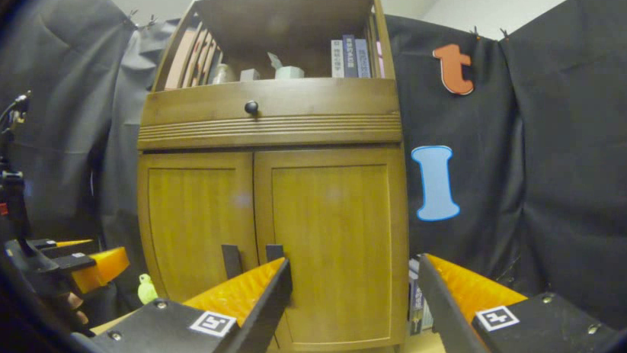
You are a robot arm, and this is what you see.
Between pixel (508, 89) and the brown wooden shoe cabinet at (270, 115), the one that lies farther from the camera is pixel (508, 89).
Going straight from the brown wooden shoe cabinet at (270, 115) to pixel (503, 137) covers 103.3 cm.
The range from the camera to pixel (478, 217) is 92.9 cm.
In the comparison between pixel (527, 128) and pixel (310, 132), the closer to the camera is pixel (310, 132).
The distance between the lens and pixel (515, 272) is 84.1 cm.
